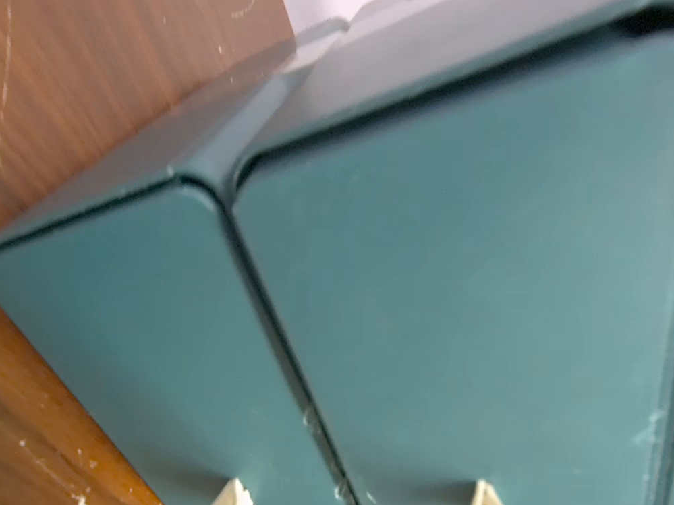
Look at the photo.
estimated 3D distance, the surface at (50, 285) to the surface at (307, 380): 6.5 centimetres
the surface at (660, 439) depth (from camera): 9.7 centimetres
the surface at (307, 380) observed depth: 10.2 centimetres
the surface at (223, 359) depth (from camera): 10.6 centimetres
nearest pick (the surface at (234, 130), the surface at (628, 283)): The surface at (628, 283)
